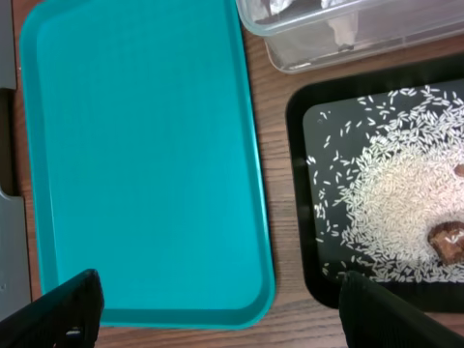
Question: In gripper-forward terms, how far away is the teal tray at column 150, row 199 from the tips? Answer in cm.
Answer: 24.2 cm

Question: Is the black tray at column 450, row 298 on the gripper's right or left side?
Answer: Right

Question: Side offset from my fingertips to the teal tray at column 150, row 199? Answer in cm.
Answer: Left 8.1 cm

Question: Determine, in the wrist camera frame, whether the TCP must shift up or down to point straight at the black tray at column 450, row 298.
Answer: Down

Question: What's the approach-axis offset to the black tray at column 450, row 298 from the fingertips? Answer in cm.
Answer: 11.6 cm

